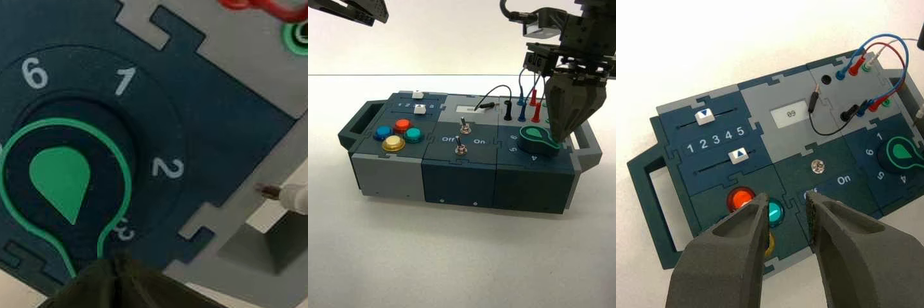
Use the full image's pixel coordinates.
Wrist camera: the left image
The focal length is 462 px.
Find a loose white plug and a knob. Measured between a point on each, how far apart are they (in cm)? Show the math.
Loose white plug: at (305, 199), depth ~ 12.2 cm
Knob: at (62, 181), depth ~ 13.8 cm
Offset across the image ~ 6.6 cm
Depth offset = 13.8 - 12.2 = 1.6 cm
Total distance = sqrt(offset across the image**2 + depth offset**2) = sqrt(6.6**2 + 1.6**2) = 6.8 cm
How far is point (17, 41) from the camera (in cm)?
14.4
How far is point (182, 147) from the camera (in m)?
0.15
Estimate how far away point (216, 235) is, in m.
0.16
